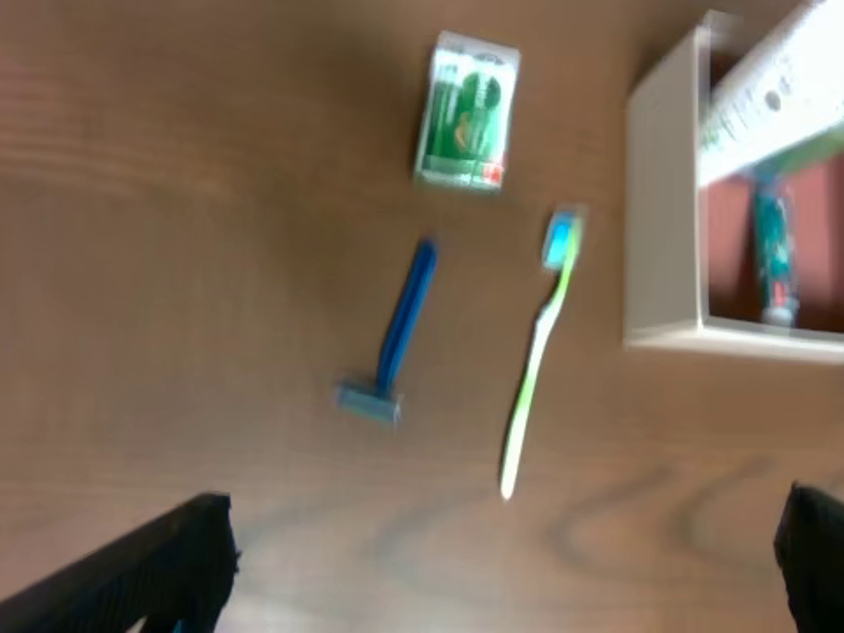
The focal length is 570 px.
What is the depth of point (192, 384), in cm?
33.1
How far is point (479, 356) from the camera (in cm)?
37.9
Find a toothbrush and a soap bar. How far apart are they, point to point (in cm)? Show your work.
Toothbrush: at (567, 225), depth ≈ 40.2 cm
Soap bar: at (473, 78), depth ≈ 37.3 cm
Difference in the image plane ≈ 11.3 cm
Depth difference = 40.2 − 37.3 = 2.9 cm
Distance = √(difference in the image plane² + depth difference²) = √(11.3² + 2.9²) = 11.7 cm
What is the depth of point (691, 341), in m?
0.37
